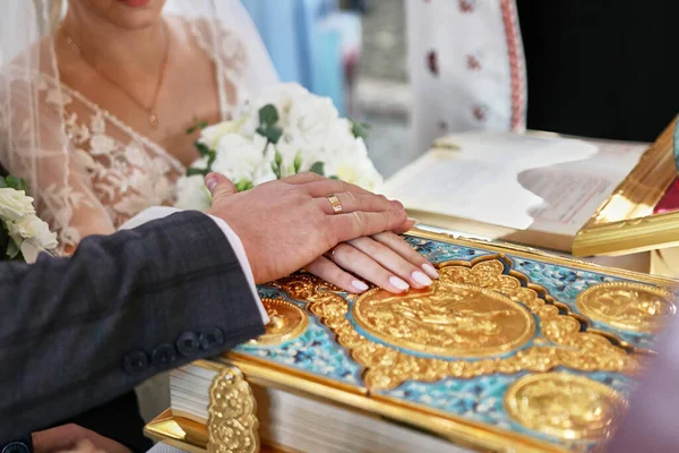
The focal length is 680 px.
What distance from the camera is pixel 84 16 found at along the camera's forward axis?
1.18 meters

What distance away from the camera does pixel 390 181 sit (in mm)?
1177

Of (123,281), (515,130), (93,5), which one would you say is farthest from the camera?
(515,130)

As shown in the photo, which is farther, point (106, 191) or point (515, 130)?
point (515, 130)

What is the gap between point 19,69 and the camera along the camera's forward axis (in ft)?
3.32

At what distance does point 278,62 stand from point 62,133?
154cm

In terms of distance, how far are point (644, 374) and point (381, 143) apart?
10.2 feet

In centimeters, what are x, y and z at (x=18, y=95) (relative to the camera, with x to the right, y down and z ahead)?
(-48, -19, 101)

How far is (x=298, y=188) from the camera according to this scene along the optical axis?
2.63 ft

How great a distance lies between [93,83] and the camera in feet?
4.03

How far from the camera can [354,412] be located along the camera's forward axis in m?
0.55

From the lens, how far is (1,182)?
0.88m

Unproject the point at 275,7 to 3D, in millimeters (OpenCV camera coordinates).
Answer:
(-230, -789, 2455)

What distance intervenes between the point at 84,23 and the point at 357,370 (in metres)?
0.90

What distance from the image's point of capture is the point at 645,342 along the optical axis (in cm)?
61

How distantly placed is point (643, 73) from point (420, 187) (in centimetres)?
98

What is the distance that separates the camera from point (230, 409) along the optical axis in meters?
0.60

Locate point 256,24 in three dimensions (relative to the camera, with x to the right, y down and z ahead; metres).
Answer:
(-0.30, -0.72, 2.43)

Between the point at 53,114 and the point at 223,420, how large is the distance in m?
0.69

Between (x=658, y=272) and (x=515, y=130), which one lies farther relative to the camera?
(x=515, y=130)

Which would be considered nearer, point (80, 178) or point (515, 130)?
point (80, 178)

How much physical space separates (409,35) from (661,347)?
1.34 m

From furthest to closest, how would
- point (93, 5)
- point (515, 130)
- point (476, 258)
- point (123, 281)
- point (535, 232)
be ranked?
point (515, 130)
point (93, 5)
point (535, 232)
point (476, 258)
point (123, 281)
